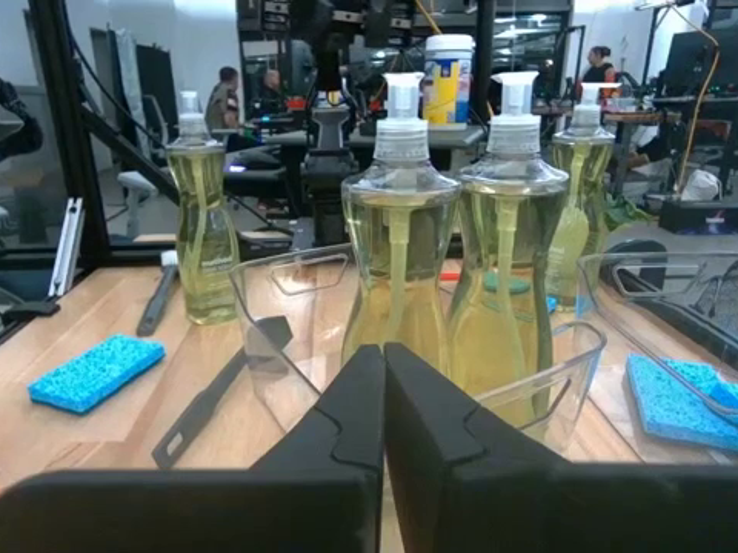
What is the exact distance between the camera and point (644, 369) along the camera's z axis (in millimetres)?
438

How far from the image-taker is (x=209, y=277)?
53.8 cm

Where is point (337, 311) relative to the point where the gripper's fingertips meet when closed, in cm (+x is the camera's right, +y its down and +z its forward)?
(-4.1, 2.2, 48.0)

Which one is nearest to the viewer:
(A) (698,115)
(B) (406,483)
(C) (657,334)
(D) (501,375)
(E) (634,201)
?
(B) (406,483)

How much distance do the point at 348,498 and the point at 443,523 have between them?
36 millimetres

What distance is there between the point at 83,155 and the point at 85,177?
30mm

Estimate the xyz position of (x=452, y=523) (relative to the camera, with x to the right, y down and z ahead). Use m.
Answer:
(0.010, 0.030, 0.061)

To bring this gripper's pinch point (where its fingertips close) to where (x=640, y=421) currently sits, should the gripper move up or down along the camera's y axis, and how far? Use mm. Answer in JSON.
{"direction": "down", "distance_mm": 92}

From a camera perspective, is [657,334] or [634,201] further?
[634,201]

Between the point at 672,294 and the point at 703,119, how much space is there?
4.511 meters

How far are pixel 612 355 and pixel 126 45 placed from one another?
629.4cm

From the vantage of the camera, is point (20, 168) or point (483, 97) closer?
point (483, 97)

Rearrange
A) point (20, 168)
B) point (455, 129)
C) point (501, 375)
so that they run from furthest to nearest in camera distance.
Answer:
point (20, 168) > point (455, 129) > point (501, 375)

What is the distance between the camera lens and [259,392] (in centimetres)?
42.2

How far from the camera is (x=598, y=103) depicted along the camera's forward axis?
54.0 centimetres

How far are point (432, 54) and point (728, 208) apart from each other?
372.6cm

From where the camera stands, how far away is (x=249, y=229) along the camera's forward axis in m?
0.879

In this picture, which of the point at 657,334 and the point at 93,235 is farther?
the point at 93,235

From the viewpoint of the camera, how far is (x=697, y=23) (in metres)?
4.360

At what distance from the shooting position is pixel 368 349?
0.102m

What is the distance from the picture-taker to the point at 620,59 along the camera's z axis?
192.00 inches

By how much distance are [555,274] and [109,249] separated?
636 mm

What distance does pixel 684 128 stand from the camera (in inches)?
171.19

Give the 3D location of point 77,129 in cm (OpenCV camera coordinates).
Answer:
(-40.2, -20.3, 65.9)

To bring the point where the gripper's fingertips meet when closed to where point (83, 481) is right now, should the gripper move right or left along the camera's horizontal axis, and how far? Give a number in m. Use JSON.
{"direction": "left", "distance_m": 0.023}

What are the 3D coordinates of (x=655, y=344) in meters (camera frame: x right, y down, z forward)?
(0.288, 0.069, 0.519)

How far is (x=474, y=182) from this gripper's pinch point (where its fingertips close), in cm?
18.9
